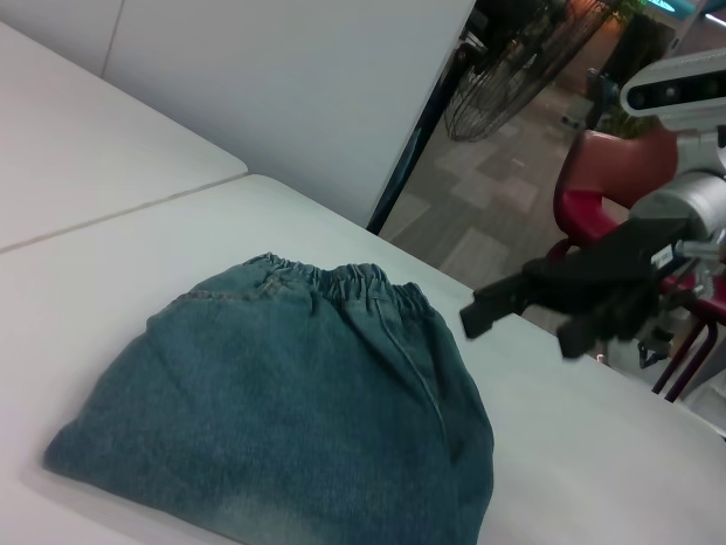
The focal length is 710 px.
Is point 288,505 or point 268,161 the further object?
point 268,161

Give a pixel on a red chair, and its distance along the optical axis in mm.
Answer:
(599, 186), 1521 mm

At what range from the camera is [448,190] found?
3.562 metres

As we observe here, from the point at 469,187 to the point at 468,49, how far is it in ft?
7.443

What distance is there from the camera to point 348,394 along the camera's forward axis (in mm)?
433

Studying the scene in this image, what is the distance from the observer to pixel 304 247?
0.702m

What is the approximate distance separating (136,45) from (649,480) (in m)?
0.740

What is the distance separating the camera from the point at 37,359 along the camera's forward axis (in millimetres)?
411

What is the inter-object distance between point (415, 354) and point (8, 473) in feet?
0.822

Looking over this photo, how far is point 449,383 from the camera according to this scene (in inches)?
18.59

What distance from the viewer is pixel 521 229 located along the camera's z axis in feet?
11.438

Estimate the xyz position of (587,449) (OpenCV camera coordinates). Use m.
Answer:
(0.185, 0.146, 0.594)

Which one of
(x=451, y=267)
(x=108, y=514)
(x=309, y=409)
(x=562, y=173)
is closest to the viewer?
(x=108, y=514)

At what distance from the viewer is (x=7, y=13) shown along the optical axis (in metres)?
0.916

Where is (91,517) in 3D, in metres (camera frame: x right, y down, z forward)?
(-0.128, 0.115, 0.335)

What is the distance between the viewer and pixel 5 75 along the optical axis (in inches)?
29.77

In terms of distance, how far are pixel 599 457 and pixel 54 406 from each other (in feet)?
1.383

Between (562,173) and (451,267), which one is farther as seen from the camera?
(451,267)
